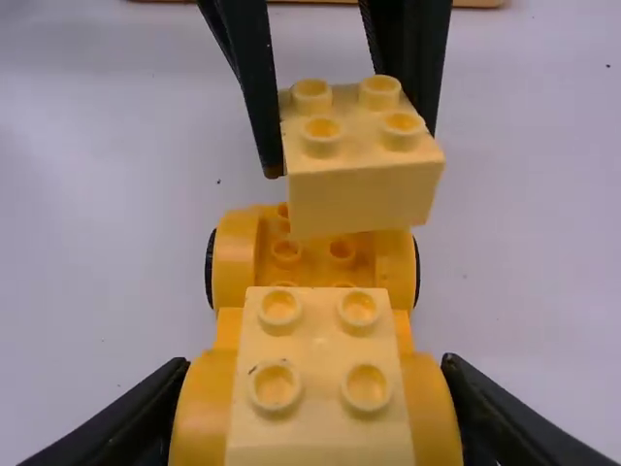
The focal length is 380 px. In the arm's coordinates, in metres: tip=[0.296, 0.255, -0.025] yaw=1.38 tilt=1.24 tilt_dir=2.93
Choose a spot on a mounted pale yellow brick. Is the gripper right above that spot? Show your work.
Mounted pale yellow brick: at (320, 389)
Going straight down, the gripper lands at: (314, 377)
Gap right in the image ≈ 0.000 m
Gap up in the image ≈ -0.013 m
Image right, in the arm's axes = (cos(yaw), sin(yaw)) = (cos(1.38), sin(1.38)) = (0.190, 0.982)
Image up, in the arm's axes = (-sin(yaw), cos(yaw)) = (-0.982, 0.190)
Move = gap right × image right + gap up × image up = 0.000 × (0.190, 0.982) + (-0.013) × (-0.982, 0.190) = (0.013, -0.002) m
Goal = tip + move = (0.296, 0.255) + (0.013, -0.002) = (0.309, 0.253) m
Distance to move = √(0.013² + (-0.002)²) = 0.013 m
Lined up (within 0.02 m)? 0.013 < 0.02, so yes
